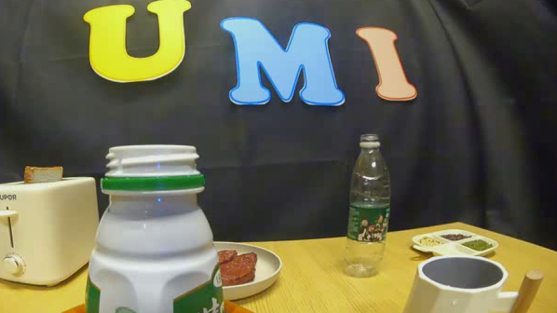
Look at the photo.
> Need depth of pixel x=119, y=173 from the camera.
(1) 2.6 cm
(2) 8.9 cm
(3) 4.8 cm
(2)
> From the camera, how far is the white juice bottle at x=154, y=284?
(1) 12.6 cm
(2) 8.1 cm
(2)
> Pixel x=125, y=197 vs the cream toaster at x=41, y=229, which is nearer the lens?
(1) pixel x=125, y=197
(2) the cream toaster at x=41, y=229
(1)
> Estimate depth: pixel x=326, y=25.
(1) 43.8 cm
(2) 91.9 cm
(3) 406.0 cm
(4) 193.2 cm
(2)
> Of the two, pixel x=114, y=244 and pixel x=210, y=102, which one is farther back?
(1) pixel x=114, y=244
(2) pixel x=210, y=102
(2)
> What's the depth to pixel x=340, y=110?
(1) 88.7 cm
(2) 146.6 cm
(1)
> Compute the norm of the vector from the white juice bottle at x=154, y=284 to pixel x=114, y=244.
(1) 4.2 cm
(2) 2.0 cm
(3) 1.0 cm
(2)
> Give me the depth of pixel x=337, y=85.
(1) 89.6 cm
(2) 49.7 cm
(1)
